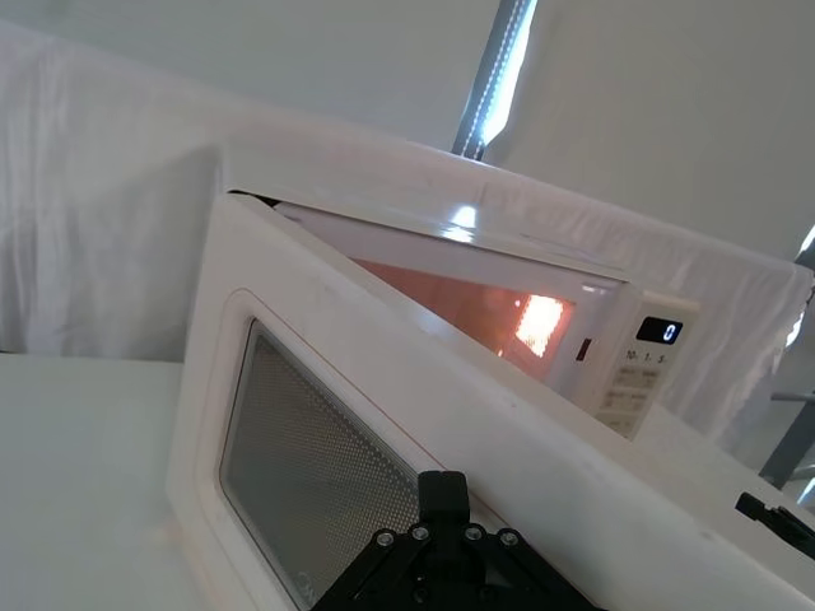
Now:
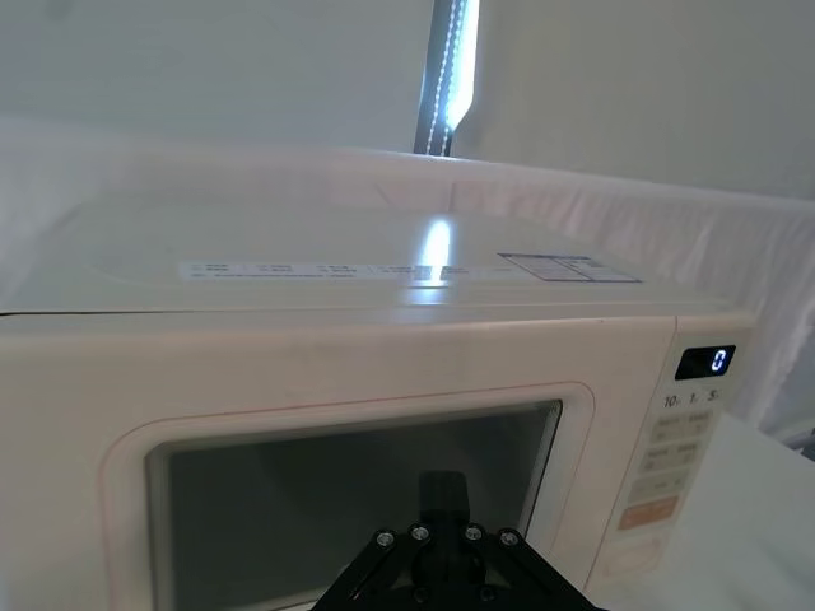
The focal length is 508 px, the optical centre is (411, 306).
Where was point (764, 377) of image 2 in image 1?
[719, 409]
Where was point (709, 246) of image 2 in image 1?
[686, 279]
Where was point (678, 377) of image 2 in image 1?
[638, 337]
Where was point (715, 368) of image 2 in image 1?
[665, 338]
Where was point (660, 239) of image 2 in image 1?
[645, 265]
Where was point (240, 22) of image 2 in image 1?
[329, 24]
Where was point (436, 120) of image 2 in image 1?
[472, 133]
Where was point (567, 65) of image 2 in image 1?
[590, 107]
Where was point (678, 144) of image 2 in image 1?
[673, 190]
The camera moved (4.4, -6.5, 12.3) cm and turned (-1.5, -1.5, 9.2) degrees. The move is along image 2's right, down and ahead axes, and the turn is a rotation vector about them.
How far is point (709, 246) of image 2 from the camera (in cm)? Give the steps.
Same point in image 1: (686, 279)
Lens distortion: small
Without the rotation = (686, 279) rotated by (1.5, 1.5, -9.2) degrees = (695, 220)
Disparity in y = 220 - 246 = -26 px
Pixels from centre = 220 - 306 = -86 px
Depth = (focal length × move down - pixels from centre × move ahead) / disparity = (508 × (-6.5) - (-86) × 12.3) / (-26) = (-3302 - (-1057.8)) / (-26) = -2244.2 / (-26) = 86.3 cm
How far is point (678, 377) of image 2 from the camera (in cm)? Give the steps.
Same point in image 1: (638, 337)
Lens distortion: small
Without the rotation = (638, 337) rotated by (1.5, 1.5, -9.2) degrees = (655, 286)
Disparity in y = 286 - 377 = -91 px
Pixels from centre = 286 - 306 = -20 px
Depth = (focal length × move down - pixels from centre × move ahead) / disparity = (508 × (-6.5) - (-20) × 12.3) / (-91) = (-3302 - (-246)) / (-91) = -3056 / (-91) = 33.6 cm
